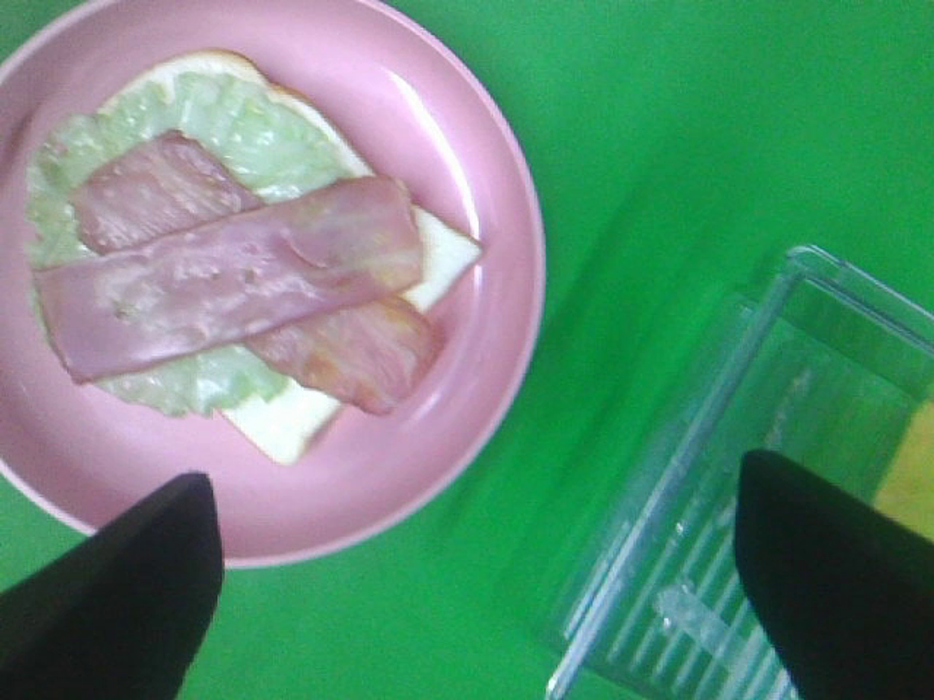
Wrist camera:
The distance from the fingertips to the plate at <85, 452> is 19.7 cm.
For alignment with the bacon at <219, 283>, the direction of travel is left.
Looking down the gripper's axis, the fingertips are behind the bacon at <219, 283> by 14.1 cm.
